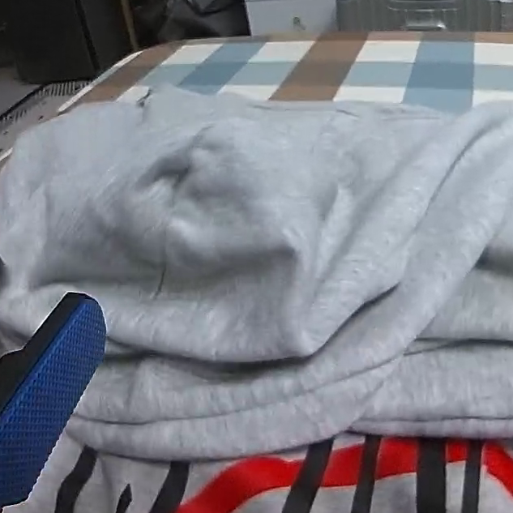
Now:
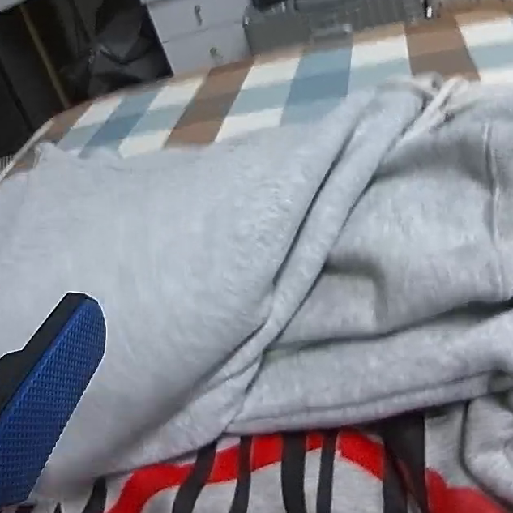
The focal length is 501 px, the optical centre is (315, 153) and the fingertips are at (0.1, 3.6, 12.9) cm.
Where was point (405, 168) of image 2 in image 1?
out of view
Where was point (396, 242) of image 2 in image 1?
out of view
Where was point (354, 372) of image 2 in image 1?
[505, 381]
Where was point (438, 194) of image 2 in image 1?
out of view
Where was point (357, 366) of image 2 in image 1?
[507, 375]
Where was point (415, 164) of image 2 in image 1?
out of view
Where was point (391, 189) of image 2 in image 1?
out of view
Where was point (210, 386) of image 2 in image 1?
[349, 372]
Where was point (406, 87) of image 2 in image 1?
out of view
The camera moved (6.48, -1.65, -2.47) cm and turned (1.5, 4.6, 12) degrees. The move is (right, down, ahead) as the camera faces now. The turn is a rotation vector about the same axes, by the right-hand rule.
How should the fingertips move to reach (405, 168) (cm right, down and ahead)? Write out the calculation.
Match in image 1: out of view, so can't triangulate
Depth ≈ 30.8 cm
Right of the camera = (x - centre x) · depth / focal length = (405 - 315) · 30.8 / 501 = 5.5 cm
Down from the camera = (y - centre y) · depth / focal length = (168 - 153) · 30.8 / 501 = 0.9 cm
From the fingertips = (right, down, depth) - fingertips = (5.5, 0.9, 30.8) - (0.1, 3.6, 12.9) = (5.4, -2.7, 17.9) cm
Is that point where the fingertips would close? no
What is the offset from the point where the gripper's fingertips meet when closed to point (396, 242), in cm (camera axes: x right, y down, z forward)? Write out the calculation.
Match in image 1: out of view, so can't triangulate
Depth ≈ 25.2 cm
Right of the camera ≈ 4.2 cm
Down from the camera ≈ 4.6 cm
From the fingertips = (right, down, depth) - fingertips = (4.2, 4.6, 25.2) - (0.1, 3.6, 12.9) = (4.1, 1.0, 12.3) cm
Is that point where the fingertips would close? no
